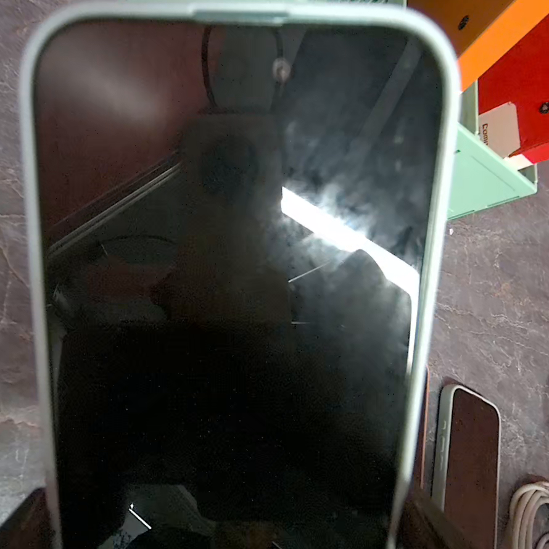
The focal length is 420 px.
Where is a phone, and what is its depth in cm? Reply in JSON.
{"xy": [236, 137], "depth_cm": 7.0}
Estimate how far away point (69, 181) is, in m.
0.073
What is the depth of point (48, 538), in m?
0.085
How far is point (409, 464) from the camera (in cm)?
8.2
